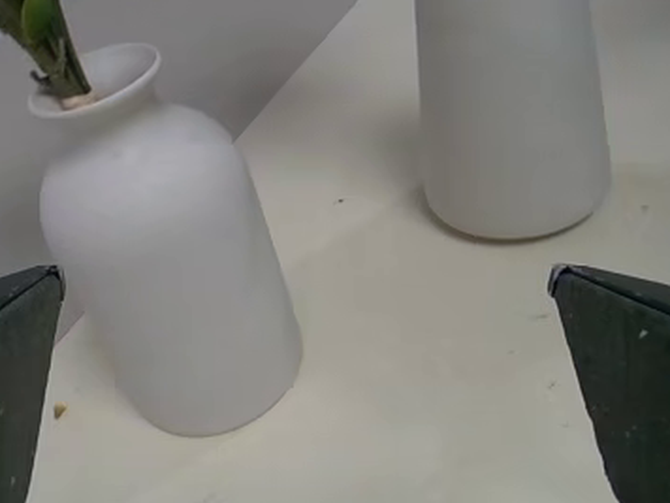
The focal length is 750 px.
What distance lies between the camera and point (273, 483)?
26.8cm

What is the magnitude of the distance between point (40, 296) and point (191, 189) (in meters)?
0.154

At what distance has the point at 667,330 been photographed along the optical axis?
81 mm

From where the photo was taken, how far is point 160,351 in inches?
10.33

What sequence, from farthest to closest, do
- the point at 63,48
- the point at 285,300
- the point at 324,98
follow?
the point at 324,98, the point at 285,300, the point at 63,48

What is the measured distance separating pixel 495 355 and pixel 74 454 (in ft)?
0.570

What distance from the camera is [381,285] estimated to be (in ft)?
1.106

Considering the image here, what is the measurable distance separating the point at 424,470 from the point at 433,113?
0.466 ft

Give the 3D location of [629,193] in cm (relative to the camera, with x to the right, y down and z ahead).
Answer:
(13.0, -2.6, 34.9)

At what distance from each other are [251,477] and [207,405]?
0.031 metres

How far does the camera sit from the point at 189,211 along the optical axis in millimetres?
242

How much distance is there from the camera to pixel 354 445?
0.273m

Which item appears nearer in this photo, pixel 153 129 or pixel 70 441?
pixel 153 129

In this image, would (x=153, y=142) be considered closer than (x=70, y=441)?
Yes

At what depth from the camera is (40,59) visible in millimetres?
228

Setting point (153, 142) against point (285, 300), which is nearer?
point (153, 142)

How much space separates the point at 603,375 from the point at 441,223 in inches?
10.54

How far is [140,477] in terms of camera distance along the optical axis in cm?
28.1

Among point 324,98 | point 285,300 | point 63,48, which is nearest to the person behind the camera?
point 63,48

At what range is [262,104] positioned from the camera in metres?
0.498

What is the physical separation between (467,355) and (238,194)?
0.110m

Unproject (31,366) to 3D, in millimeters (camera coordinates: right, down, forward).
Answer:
(-37, 14, 86)

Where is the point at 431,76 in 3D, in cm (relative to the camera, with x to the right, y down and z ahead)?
(3.8, -7.0, 30.3)
